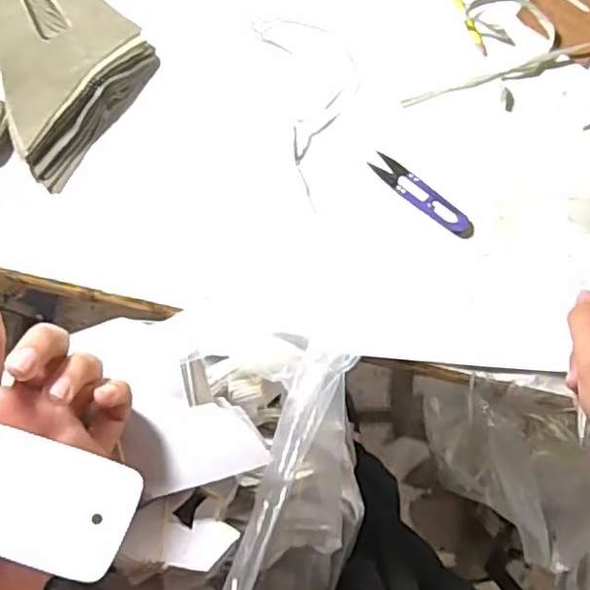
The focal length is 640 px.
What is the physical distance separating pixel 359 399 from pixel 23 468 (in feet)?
3.624

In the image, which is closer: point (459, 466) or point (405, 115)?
point (405, 115)

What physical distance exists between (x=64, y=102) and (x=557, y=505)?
68.7cm

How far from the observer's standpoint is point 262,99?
586 millimetres

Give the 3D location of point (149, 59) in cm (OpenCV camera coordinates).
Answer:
(-13.5, -22.0, 57.4)

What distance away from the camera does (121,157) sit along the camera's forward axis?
573mm

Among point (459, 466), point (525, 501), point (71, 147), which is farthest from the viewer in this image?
point (459, 466)

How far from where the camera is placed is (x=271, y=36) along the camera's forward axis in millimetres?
606

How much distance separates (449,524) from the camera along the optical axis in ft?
4.287

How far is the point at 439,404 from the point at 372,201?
329 mm

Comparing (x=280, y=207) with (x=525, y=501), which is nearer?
(x=280, y=207)

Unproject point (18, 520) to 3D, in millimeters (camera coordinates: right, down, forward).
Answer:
(-128, 104, 305)

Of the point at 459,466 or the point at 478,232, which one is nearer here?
the point at 478,232

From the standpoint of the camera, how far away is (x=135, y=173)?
57.4 centimetres

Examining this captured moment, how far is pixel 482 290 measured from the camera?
1.812 ft

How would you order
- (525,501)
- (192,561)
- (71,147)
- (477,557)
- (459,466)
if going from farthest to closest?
1. (477,557)
2. (459,466)
3. (525,501)
4. (71,147)
5. (192,561)

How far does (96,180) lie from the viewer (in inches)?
22.61

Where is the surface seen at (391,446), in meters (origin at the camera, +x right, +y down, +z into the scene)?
(0.196, 0.303, 1.338)

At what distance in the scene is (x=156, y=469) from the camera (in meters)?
0.373

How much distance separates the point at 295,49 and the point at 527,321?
0.328 metres

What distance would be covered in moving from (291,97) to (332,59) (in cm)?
5.9

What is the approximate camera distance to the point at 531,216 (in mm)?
564

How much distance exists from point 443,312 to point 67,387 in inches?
13.48
